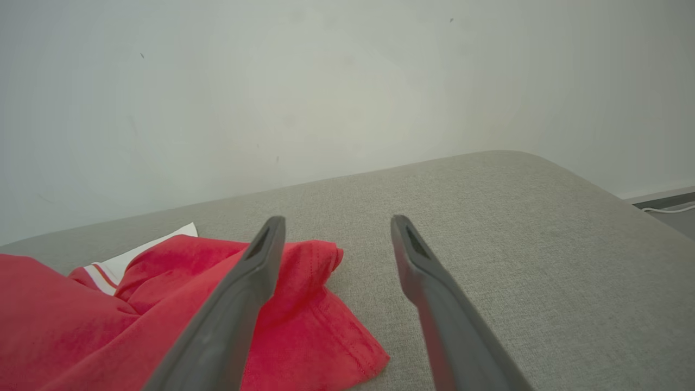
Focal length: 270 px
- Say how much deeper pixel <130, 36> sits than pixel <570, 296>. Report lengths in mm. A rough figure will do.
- 258 millimetres
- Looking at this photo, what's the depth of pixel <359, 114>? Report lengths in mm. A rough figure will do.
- 528 millimetres
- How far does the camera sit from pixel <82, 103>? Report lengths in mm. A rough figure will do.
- 489 millimetres
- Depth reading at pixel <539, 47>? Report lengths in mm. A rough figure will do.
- 482 millimetres
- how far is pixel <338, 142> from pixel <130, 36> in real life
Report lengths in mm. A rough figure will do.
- 412 millimetres
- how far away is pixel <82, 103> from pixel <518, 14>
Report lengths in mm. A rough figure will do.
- 826 millimetres
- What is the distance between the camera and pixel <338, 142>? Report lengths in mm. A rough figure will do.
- 551 millimetres
